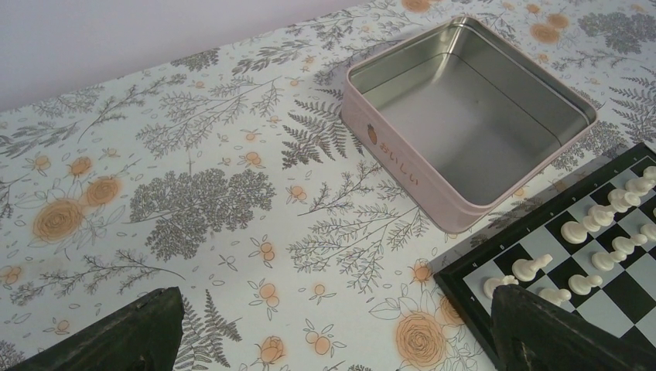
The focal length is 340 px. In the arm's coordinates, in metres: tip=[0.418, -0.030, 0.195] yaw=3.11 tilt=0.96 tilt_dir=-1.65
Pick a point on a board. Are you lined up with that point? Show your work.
Board: at (618, 307)
Going straight down, the gripper lands at: (321, 350)
Offset right in the image ≈ 0.237 m
Offset up in the image ≈ 0.030 m
Image right, in the arm's axes = (cos(yaw), sin(yaw)) = (cos(3.11), sin(3.11)) = (-1.000, 0.032)
Image up, in the arm's axes = (-sin(yaw), cos(yaw)) = (-0.032, -1.000)
Move = offset right · image right + offset up · image up = 0.237 · (-1.000, 0.032) + 0.030 · (-0.032, -1.000) = (-0.238, -0.022) m
Goal = tip + move = (0.418, -0.030) + (-0.238, -0.022) = (0.180, -0.052) m
Distance to move = √((-0.238)² + (-0.022)²) = 0.239 m
Lined up (within 0.02 m)? 0.239 ≥ 0.02, so no
